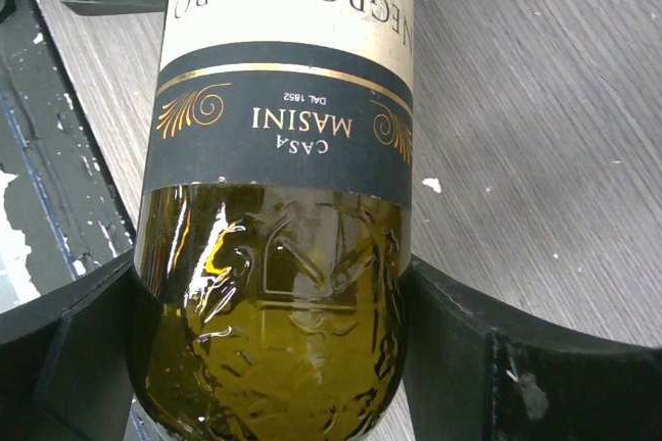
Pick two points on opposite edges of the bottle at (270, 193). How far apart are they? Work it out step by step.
Physical size ≈ 6.7 cm
Opposite edges: (143, 190), (409, 198)
Apparent size = √((409 - 143)² + (198 - 190)²) = 266 px
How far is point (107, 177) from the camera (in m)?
0.32
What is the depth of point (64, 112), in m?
0.33
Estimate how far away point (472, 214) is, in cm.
22.9
